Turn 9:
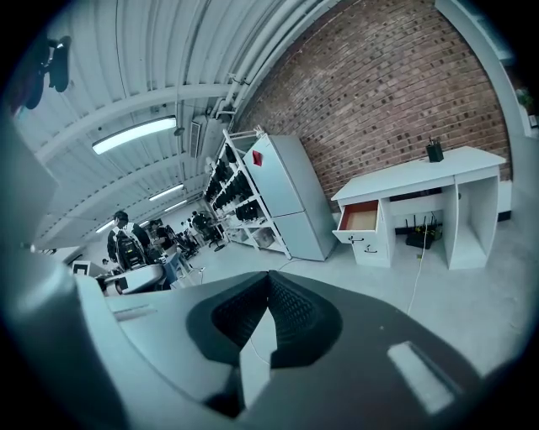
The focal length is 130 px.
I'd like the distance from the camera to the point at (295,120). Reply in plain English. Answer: Looks like 4.6 feet.
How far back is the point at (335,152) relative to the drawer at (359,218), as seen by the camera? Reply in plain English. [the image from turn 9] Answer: That's about 1.2 feet.
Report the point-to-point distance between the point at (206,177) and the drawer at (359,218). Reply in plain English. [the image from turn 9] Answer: 17.4 feet
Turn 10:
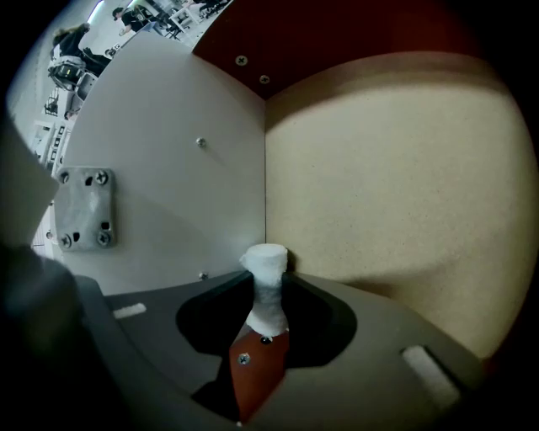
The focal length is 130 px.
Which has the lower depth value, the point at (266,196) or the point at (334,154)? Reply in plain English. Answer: The point at (334,154) is nearer the lens.
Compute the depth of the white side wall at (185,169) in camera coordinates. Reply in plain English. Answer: Maybe 0.3 feet.
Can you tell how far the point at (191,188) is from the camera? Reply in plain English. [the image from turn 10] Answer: 0.3 feet from the camera.
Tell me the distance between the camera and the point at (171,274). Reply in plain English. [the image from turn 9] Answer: Estimated at 4.5 feet.
